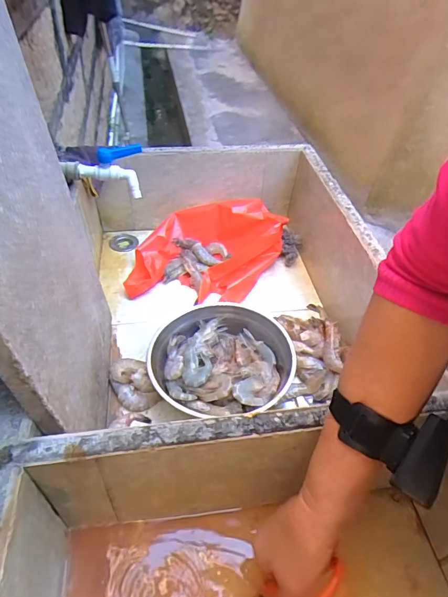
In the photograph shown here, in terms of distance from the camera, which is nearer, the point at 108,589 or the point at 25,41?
the point at 108,589

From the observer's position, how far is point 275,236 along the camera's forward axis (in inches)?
33.57

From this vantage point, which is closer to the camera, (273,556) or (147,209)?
(273,556)

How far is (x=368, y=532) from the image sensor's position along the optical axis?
52.9 cm

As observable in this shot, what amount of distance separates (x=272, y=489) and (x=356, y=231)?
423 millimetres

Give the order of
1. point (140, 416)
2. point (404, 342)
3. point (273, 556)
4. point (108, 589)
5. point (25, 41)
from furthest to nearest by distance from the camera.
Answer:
point (25, 41)
point (140, 416)
point (108, 589)
point (273, 556)
point (404, 342)

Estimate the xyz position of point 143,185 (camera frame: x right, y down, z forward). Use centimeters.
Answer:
(-17.8, -24.9, 90.0)

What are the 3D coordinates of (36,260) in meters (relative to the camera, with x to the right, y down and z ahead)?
(-0.189, -0.038, 0.412)

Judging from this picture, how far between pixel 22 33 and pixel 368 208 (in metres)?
1.820

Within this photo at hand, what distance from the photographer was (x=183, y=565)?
471 millimetres

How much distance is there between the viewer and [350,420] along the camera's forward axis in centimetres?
34.6

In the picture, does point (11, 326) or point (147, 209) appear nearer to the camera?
point (11, 326)

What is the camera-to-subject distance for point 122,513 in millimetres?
479

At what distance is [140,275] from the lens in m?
0.825

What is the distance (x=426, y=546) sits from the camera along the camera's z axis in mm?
514

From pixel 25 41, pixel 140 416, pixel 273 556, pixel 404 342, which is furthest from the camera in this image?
pixel 25 41

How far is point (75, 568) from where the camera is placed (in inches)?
18.06

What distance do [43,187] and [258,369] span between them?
0.395m

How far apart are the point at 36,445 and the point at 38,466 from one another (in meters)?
0.019

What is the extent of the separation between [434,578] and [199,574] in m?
0.280

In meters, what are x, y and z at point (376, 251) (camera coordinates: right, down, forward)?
(0.238, -0.074, 0.638)

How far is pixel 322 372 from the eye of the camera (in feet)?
2.184

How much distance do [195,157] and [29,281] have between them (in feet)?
1.890
